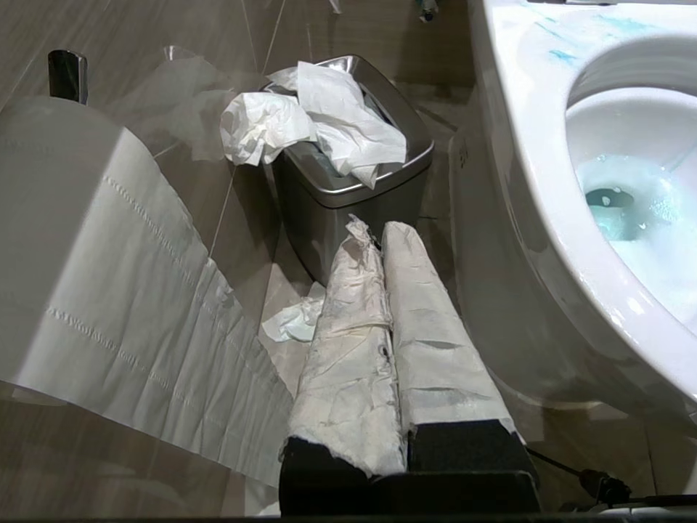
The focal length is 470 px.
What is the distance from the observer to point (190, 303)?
25.0 cm

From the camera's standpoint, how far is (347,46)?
105.3cm

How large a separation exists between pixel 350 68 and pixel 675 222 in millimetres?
477

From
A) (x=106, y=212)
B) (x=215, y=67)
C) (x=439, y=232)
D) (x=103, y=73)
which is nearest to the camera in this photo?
(x=106, y=212)

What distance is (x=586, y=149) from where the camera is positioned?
2.028ft

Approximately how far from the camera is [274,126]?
0.624 metres

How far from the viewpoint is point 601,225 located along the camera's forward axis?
63.7 cm

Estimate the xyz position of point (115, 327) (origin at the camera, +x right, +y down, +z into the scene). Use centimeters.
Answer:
(-9.0, 2.6, 17.8)

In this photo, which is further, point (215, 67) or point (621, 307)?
point (215, 67)

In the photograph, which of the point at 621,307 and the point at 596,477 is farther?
the point at 596,477

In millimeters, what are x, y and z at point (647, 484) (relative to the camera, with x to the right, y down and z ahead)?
(448, 335, 708)

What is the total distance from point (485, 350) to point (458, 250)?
195mm

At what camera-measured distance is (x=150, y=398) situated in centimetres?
21.7

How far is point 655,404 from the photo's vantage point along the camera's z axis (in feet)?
1.212

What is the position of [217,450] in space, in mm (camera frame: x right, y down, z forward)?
(-92, 133, 324)

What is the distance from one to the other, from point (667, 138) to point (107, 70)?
2.054ft

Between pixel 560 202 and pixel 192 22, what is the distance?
1.321 feet

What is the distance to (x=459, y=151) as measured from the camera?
3.076 feet

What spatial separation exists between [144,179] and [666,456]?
2.780 ft

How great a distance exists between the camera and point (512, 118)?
0.467m

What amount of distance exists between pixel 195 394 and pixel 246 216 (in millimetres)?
450

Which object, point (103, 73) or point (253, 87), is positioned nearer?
point (103, 73)

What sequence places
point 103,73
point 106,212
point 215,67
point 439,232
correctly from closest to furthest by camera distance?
point 106,212
point 103,73
point 215,67
point 439,232
